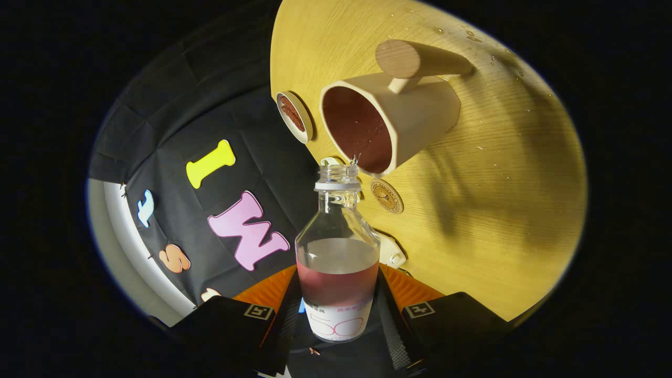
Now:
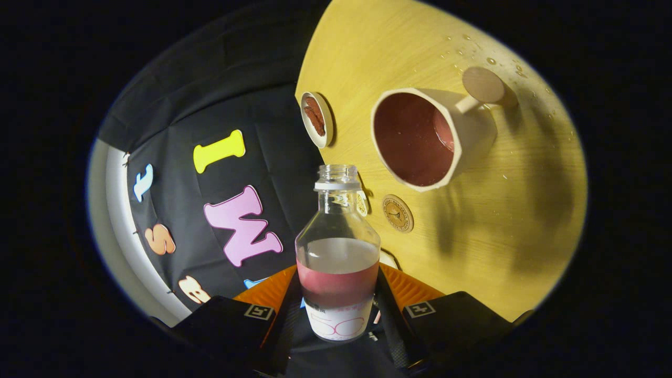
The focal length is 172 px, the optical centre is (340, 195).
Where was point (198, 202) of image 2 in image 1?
[201, 217]
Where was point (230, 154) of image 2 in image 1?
[221, 164]
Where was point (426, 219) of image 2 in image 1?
[413, 199]
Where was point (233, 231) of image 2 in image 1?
[239, 237]
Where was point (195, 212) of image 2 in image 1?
[201, 226]
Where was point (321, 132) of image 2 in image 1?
[302, 128]
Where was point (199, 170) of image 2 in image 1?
[196, 185]
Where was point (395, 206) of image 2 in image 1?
[382, 188]
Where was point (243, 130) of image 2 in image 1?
[229, 139]
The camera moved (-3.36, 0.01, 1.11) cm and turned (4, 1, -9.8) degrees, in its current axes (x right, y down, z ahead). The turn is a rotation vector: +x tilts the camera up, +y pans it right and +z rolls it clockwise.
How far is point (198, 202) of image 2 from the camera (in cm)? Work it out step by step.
Match in image 1: (201, 217)
Lens distortion: too large to triangulate
Estimated depth ~ 60.5 cm
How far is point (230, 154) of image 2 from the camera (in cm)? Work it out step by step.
Match in image 1: (221, 164)
Lens distortion: too large to triangulate
Estimated depth ~ 66.2 cm
